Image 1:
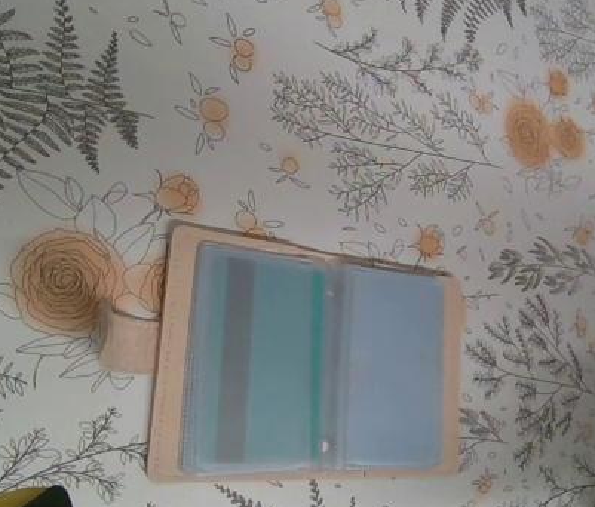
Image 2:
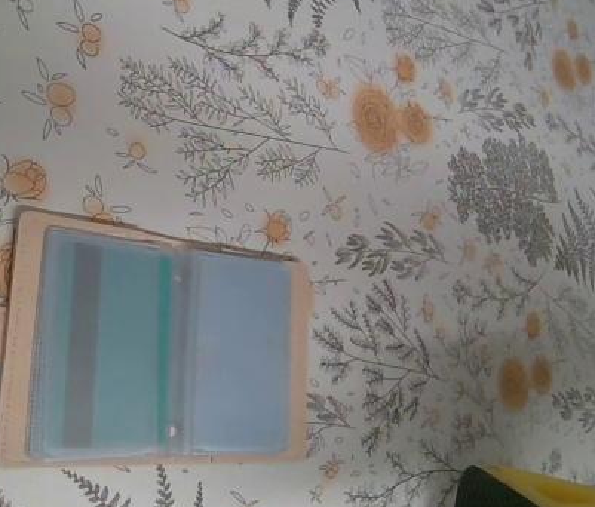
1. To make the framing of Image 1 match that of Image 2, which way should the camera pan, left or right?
Right
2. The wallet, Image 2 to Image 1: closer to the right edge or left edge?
Right edge
